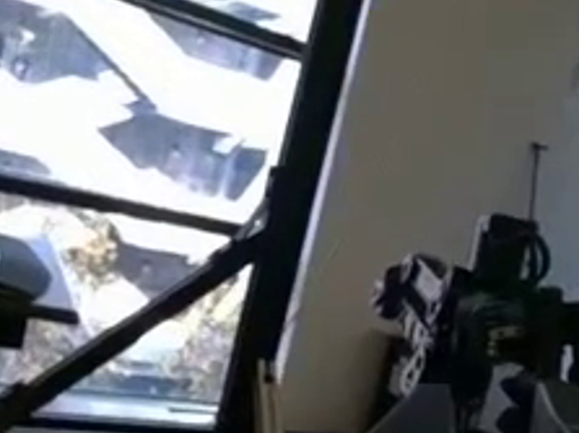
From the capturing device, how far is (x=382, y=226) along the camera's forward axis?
273.1 cm

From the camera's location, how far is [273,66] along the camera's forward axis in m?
3.083

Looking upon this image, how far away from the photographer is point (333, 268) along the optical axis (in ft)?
8.916

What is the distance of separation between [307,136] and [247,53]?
2.332 metres

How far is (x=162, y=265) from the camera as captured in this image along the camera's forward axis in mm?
3013

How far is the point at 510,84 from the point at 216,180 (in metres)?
1.077

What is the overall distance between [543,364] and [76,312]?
555 millimetres

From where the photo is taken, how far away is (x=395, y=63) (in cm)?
265.2

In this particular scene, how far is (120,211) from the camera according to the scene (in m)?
2.956

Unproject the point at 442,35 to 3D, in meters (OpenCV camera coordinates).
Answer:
(0.492, -0.578, 2.686)

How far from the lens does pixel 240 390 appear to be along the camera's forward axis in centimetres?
76.1

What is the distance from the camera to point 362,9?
0.778 m

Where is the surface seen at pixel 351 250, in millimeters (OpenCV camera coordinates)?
(206, 110, 2719)

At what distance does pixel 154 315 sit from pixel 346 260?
1.984m

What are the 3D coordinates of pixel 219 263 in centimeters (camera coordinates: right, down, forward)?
(-6.0, 4.2, 76.3)

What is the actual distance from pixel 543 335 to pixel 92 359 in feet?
1.307

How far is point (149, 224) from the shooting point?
299.1 centimetres
